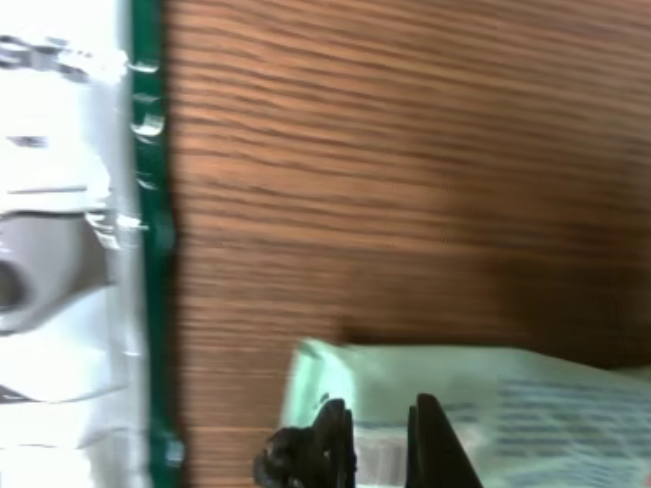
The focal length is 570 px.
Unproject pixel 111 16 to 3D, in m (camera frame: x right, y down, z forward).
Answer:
(-0.037, -0.040, 0.102)

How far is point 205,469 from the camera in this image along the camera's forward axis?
0.441 ft

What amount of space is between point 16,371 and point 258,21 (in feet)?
0.26

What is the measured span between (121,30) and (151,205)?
0.03 metres

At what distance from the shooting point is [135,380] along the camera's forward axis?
116mm

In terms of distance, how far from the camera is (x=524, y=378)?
112 millimetres

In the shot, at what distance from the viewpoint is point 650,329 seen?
0.452 ft

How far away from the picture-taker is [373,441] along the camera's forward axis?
111 millimetres

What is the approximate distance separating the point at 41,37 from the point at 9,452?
75mm

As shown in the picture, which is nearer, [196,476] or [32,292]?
[32,292]

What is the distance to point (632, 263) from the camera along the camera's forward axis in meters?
0.13

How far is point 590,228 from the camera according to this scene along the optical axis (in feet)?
0.42

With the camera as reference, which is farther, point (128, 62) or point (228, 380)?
point (228, 380)

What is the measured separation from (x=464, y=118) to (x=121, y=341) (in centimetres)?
8.3

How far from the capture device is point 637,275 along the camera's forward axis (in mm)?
134

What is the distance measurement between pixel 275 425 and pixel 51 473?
4.5cm

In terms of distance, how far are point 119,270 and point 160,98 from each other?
0.109 ft

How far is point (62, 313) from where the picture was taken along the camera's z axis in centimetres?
10.8

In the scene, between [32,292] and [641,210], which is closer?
[32,292]

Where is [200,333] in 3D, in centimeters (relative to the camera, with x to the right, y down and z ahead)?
(-2.6, 1.9, 12.6)

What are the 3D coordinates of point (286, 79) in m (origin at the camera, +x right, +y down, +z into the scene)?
(-0.008, -0.033, 0.115)
